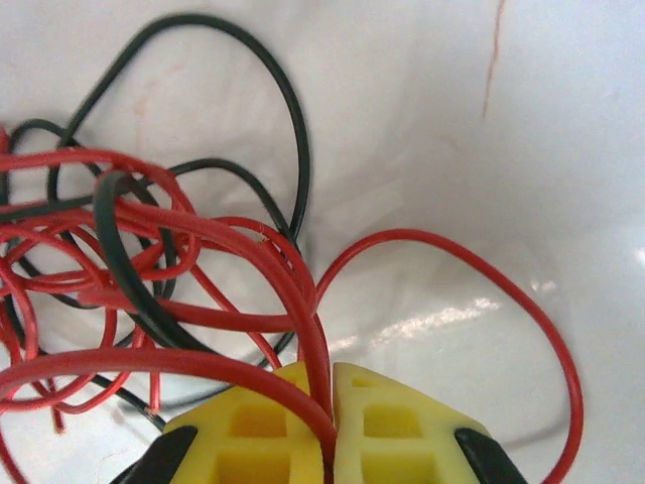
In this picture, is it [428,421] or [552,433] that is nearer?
[428,421]

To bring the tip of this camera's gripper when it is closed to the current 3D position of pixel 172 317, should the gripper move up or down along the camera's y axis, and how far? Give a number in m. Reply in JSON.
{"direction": "up", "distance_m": 0.021}

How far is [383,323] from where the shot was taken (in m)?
0.122

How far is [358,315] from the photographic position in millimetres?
123

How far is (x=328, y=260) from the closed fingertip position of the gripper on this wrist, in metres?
0.039

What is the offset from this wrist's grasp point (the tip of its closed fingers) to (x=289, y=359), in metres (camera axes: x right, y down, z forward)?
(-0.012, 0.007, 0.044)

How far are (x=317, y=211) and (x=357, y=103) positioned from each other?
0.032 m

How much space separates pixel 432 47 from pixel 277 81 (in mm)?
40

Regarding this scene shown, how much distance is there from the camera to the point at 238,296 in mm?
136

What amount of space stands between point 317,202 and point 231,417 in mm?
65

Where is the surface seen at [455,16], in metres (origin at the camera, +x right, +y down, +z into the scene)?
(0.031, -0.052, 0.091)

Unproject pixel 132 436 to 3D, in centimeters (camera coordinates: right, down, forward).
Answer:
(-8.5, 8.8, 17.7)

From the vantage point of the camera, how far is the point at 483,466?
0.054 meters

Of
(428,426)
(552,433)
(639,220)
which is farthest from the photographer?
(552,433)

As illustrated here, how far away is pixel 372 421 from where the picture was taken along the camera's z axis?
72 mm

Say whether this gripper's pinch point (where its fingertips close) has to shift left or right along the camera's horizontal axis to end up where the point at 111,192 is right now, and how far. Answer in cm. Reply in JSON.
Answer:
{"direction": "left", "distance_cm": 3.7}

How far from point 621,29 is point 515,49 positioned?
20 millimetres

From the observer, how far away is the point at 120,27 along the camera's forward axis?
4.57 inches

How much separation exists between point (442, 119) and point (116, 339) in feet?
0.475

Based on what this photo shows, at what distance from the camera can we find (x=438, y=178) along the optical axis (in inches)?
4.08

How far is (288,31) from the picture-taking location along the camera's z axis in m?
0.103

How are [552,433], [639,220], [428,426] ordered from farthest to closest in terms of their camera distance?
1. [552,433]
2. [639,220]
3. [428,426]

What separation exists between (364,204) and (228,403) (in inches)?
2.51

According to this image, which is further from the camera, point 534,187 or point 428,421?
point 534,187

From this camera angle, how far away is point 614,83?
3.40 inches

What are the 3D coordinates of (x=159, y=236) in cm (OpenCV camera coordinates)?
(-4.8, -0.2, 11.9)

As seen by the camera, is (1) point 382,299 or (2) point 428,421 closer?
(2) point 428,421
